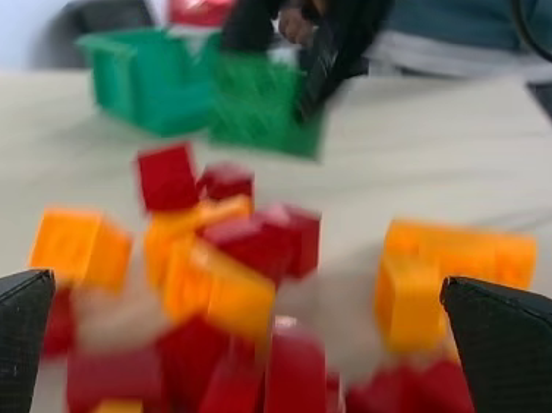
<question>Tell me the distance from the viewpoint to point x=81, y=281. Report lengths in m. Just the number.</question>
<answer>0.257</answer>
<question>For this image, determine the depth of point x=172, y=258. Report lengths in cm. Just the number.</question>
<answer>25.8</answer>
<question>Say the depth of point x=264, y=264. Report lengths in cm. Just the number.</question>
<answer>26.8</answer>
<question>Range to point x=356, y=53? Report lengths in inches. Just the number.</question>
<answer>9.7</answer>
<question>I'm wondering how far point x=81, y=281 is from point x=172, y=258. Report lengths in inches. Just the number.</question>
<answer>1.7</answer>
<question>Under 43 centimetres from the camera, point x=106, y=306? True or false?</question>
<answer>true</answer>
